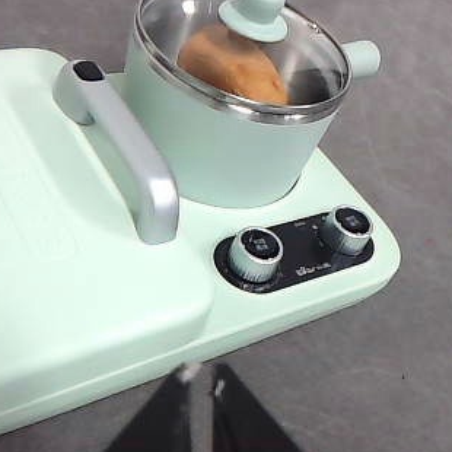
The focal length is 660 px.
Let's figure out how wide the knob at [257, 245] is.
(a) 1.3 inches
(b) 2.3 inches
(a)
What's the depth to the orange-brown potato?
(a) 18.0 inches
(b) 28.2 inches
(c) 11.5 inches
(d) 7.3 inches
(a)
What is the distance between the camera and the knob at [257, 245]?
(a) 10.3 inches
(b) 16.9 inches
(b)
